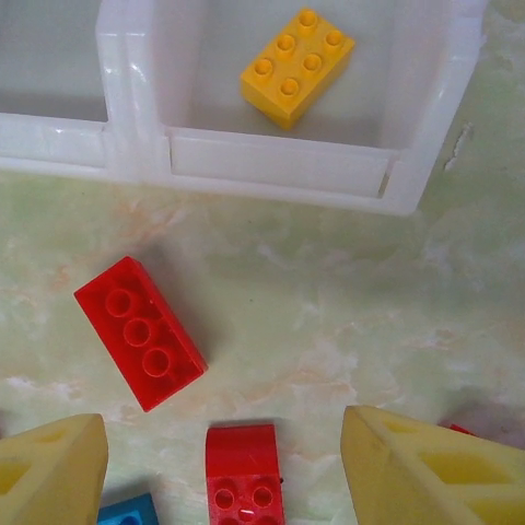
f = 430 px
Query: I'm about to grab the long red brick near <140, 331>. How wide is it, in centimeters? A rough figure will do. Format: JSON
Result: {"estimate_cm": 3}
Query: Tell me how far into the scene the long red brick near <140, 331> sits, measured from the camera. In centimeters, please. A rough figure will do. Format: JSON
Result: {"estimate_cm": 20}
